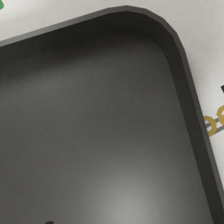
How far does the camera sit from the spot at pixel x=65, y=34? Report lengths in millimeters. 184 mm
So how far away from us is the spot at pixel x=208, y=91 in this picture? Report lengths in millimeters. 214 mm
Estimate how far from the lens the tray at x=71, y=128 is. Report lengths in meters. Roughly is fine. 0.22 m
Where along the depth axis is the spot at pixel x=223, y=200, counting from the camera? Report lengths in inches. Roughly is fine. 7 in
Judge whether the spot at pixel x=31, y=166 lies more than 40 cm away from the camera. no
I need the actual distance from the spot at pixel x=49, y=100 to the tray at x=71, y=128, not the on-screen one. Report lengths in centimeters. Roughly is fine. 3 cm
